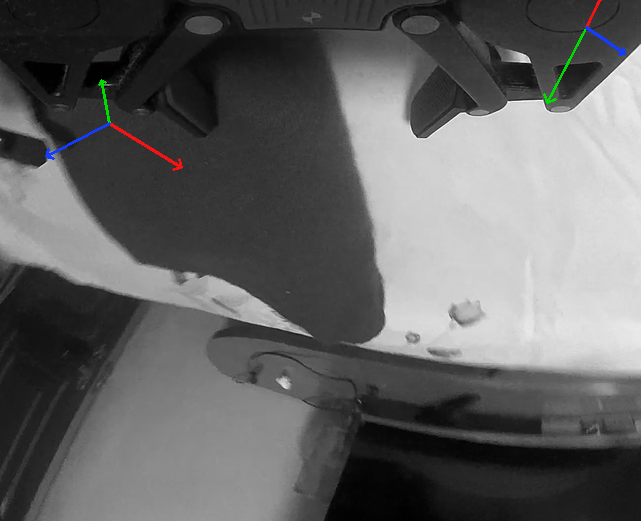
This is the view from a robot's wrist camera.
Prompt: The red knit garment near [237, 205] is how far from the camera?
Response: 19 cm

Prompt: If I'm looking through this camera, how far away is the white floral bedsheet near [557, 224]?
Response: 18 cm

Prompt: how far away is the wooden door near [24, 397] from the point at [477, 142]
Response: 171 cm

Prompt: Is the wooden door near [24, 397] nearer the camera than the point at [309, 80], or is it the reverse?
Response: The point at [309, 80]

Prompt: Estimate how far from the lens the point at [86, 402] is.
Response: 110 cm

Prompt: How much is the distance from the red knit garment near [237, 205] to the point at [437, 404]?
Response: 70 cm

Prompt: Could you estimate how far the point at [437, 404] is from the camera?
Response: 73 cm

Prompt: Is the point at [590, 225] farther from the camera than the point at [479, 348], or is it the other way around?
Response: The point at [479, 348]

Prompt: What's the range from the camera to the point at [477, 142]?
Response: 16 cm

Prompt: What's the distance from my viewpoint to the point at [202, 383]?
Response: 120 cm

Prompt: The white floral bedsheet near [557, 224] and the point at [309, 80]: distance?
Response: 16 cm

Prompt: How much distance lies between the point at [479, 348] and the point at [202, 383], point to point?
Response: 110 cm

